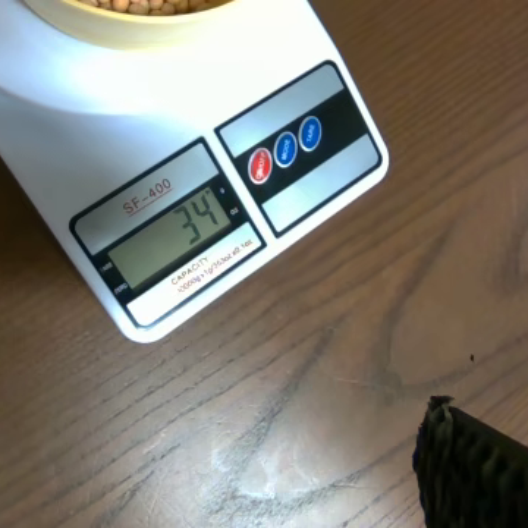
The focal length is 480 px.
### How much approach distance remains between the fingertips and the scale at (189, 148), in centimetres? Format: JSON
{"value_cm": 12.7}

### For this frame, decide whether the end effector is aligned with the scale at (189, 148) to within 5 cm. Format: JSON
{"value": true}

